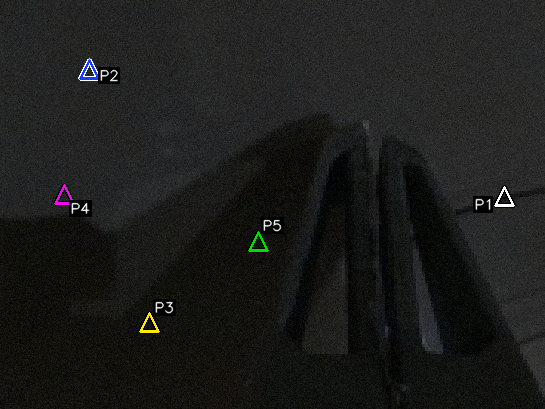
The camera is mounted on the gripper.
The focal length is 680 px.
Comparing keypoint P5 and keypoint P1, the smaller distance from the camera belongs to keypoint P5.
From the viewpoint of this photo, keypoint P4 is 13.1 cm away.
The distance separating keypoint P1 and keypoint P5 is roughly 6.7 cm.
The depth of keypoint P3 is 13.6 cm.
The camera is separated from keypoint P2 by 13.5 cm.
